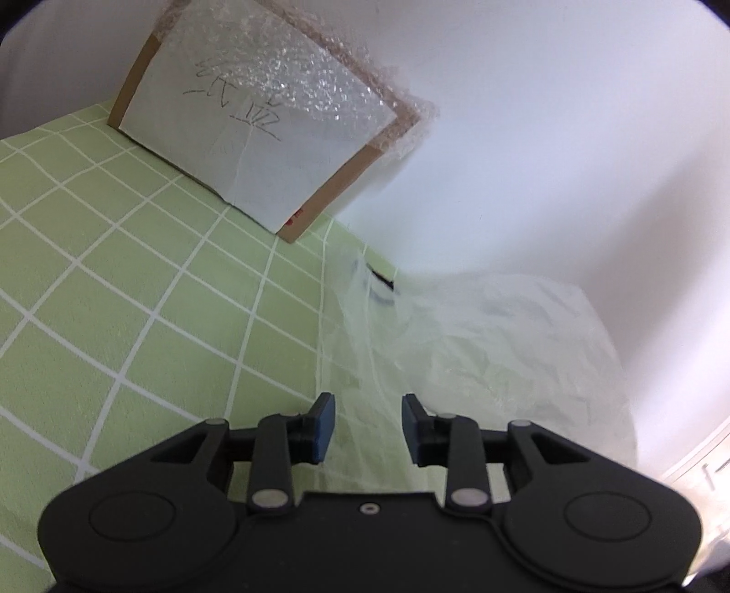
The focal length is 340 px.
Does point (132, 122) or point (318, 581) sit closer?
point (318, 581)

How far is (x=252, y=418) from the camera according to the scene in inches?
5.49

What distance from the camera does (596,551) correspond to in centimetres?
3.5

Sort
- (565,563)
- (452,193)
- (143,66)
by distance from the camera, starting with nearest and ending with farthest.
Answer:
1. (565,563)
2. (143,66)
3. (452,193)

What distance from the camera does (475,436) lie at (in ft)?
0.27

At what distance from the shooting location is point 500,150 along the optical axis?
326 mm

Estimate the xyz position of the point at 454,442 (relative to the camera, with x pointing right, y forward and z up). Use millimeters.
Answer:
(21, 81, -34)

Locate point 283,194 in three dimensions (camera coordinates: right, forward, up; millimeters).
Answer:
(-64, 225, 80)

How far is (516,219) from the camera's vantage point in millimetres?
385

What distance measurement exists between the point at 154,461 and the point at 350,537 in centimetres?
5.2

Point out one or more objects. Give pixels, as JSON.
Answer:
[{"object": "thin translucent plastic shopping bag", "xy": [479, 347]}, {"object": "cardboard box", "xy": [263, 135]}, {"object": "green checked cloth", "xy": [137, 283]}]

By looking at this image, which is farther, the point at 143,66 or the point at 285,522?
the point at 143,66

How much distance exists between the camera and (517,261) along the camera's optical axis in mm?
427

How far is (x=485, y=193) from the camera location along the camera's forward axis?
0.36 m

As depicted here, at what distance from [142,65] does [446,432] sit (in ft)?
0.90

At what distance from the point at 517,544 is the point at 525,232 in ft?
1.38

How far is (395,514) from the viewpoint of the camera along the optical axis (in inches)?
2.07

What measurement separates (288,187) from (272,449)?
193mm
